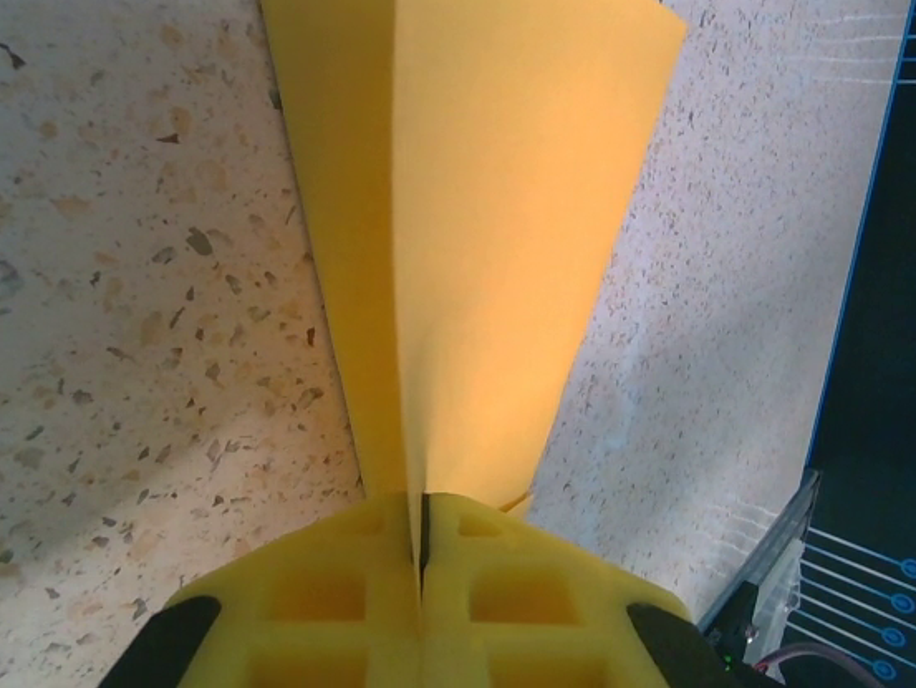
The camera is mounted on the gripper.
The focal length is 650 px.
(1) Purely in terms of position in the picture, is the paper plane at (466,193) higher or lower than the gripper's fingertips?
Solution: Higher.
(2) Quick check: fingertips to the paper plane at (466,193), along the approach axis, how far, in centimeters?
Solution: 6.6
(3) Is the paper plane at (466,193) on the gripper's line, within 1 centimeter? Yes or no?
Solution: No.
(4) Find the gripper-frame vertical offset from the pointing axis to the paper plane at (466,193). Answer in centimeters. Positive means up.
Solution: 2.8
